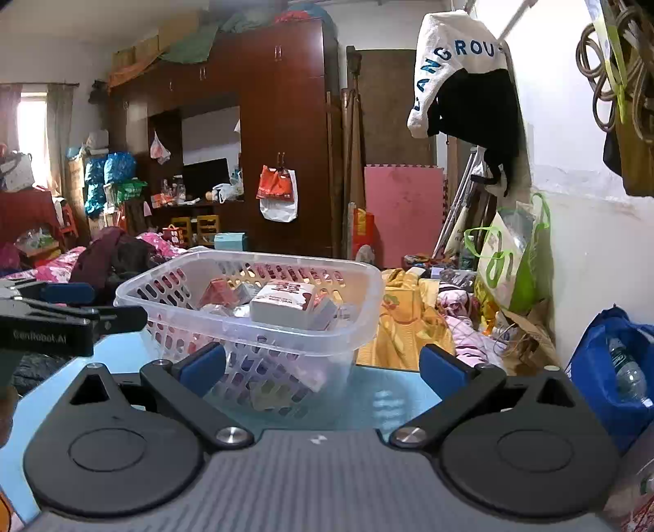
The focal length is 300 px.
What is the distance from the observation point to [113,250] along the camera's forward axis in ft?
3.649

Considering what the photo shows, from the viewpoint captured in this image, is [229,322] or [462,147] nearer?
[229,322]

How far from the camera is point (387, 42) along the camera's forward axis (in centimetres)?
226.5

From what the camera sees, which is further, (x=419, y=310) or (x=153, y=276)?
(x=419, y=310)

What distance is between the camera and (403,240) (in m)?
2.725

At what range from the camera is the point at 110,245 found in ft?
3.707

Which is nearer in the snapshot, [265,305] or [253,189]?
[265,305]

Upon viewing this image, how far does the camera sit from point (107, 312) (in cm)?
15.9

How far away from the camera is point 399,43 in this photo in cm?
224.0

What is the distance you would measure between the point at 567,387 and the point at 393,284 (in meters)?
1.149

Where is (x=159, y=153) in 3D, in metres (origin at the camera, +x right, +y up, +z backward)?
(-1.762, 1.284, -2.761)

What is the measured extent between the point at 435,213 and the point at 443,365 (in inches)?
107.79

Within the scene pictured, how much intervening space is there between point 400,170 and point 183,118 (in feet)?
8.043

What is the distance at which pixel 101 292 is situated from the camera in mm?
998

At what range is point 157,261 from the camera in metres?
1.272

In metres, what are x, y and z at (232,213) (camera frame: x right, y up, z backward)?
(-0.823, 0.542, -2.649)

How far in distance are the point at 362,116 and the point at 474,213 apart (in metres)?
1.571
